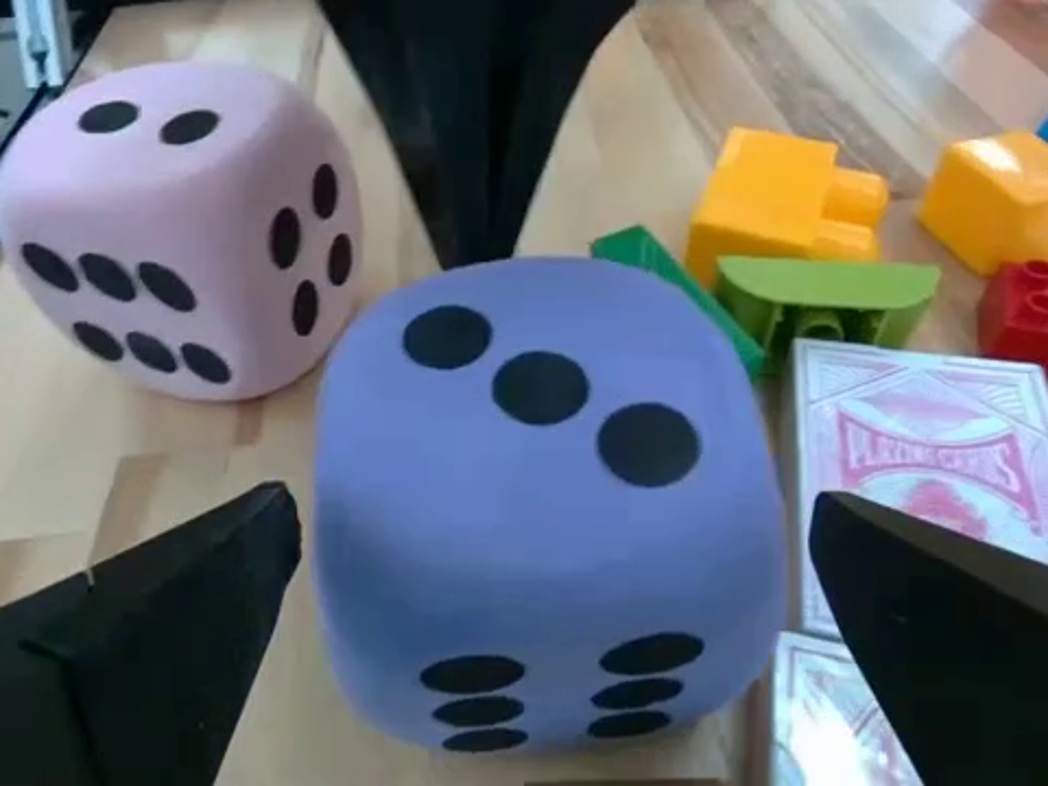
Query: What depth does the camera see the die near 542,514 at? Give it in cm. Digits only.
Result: 10.9
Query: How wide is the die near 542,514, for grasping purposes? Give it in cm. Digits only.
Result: 7.5
